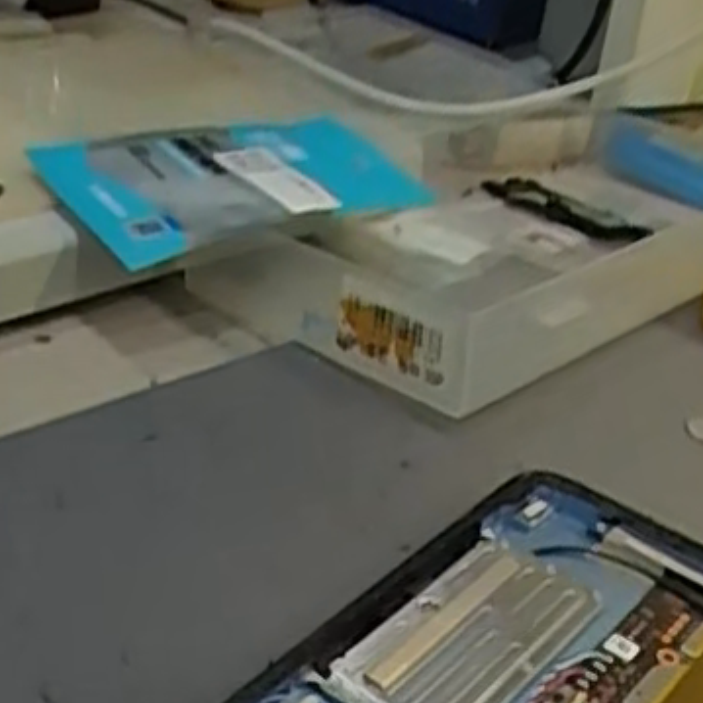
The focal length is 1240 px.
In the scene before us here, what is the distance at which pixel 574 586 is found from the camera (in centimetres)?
25.5

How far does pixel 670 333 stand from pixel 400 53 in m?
0.199

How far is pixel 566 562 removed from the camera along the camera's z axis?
262mm

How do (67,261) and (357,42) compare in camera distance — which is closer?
(67,261)

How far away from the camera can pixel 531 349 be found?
0.323 meters

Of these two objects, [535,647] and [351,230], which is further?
[351,230]

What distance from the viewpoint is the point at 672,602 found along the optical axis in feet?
0.830

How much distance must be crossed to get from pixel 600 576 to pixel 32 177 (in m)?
0.203

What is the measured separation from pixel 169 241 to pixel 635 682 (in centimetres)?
17.9

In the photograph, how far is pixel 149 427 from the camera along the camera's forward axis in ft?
0.955

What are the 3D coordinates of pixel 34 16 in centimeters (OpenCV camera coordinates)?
(-12.6, -13.2, 51.1)

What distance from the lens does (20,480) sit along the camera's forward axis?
27.2 cm

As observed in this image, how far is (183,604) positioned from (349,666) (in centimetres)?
4.5

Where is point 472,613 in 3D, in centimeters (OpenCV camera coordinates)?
(2.4, 5.2, 24.1)

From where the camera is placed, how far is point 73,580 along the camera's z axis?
24.9 cm

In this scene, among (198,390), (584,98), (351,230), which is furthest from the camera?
(584,98)

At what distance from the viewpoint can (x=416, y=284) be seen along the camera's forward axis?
38.5 cm

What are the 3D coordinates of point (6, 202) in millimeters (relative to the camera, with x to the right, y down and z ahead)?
(-98, -42, 361)

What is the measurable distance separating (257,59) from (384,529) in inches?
9.39

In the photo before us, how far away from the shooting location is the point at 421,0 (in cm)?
62.5

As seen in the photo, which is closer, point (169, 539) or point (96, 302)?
point (169, 539)

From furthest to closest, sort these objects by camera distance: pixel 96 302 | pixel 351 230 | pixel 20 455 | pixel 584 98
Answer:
pixel 584 98
pixel 351 230
pixel 96 302
pixel 20 455

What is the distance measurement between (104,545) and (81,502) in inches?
0.61
